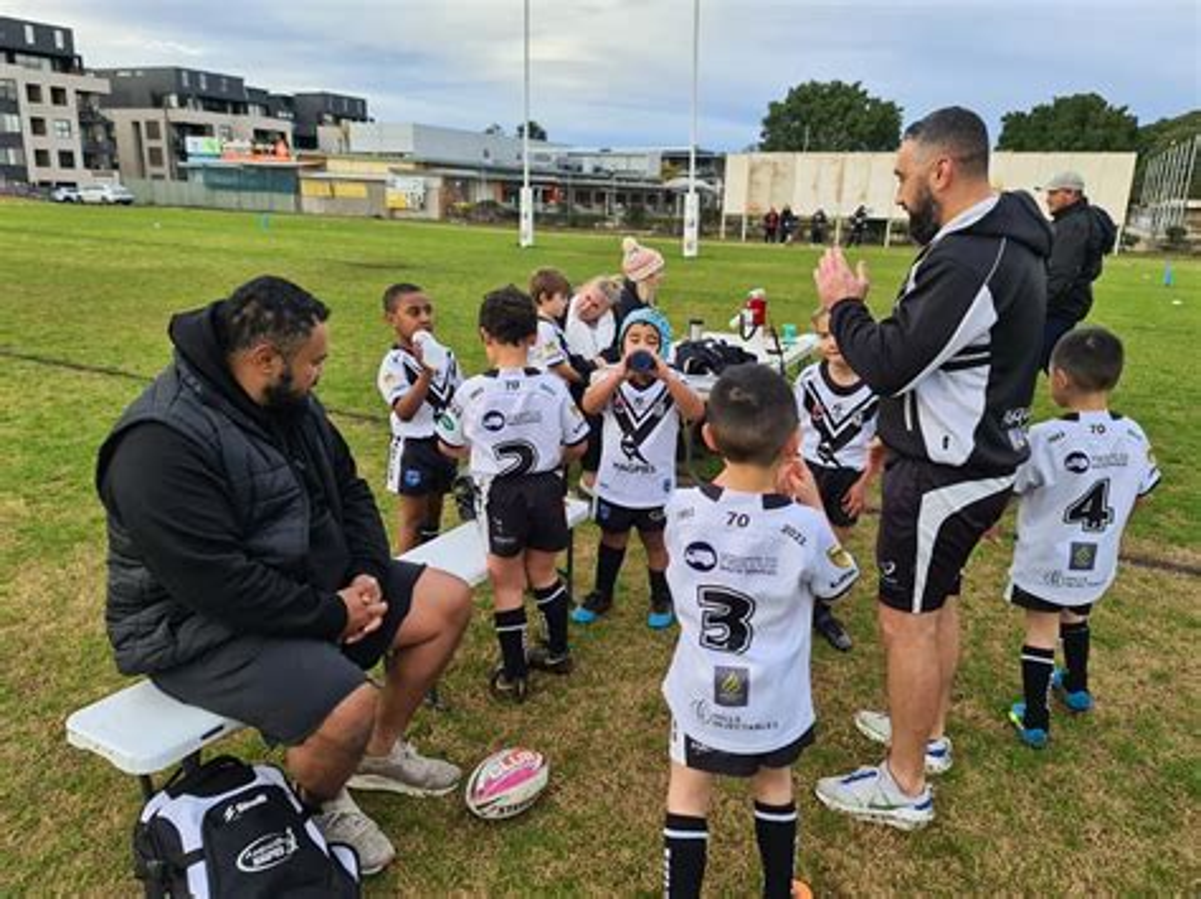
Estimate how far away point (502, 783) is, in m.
2.951
